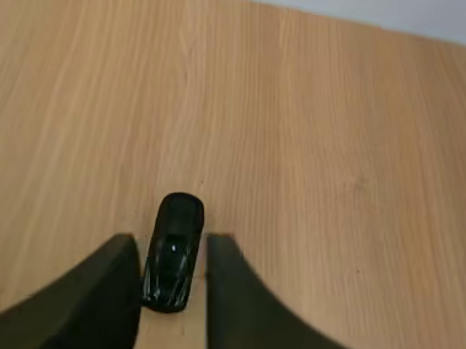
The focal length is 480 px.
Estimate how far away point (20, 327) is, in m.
0.069
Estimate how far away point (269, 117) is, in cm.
35.2
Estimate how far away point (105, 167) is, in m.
0.302
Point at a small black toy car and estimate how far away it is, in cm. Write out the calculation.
Position in the image: (170, 263)
Endpoints: (160, 312), (184, 194)
Size in pixels = √((184 − 160)² + (312 − 194)²) = 120 px
Actual size ≈ 6.6 cm
Distance = focal length × actual size / size in pixels = 480 × 6.6 / 120 = 26.4 cm
